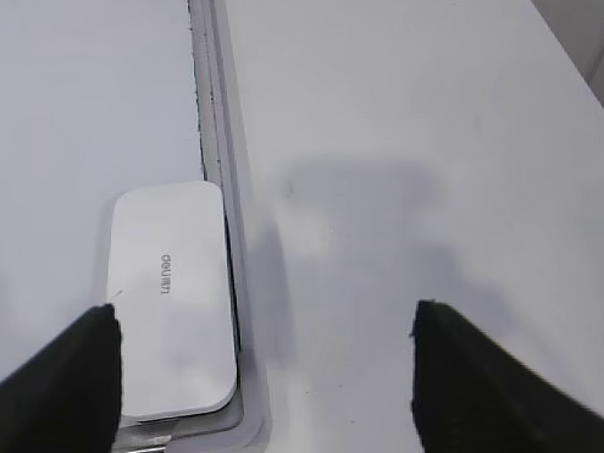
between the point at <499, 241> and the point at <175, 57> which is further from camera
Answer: the point at <175, 57>
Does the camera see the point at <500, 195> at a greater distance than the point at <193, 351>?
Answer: yes
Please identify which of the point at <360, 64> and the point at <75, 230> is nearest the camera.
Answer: the point at <75, 230>
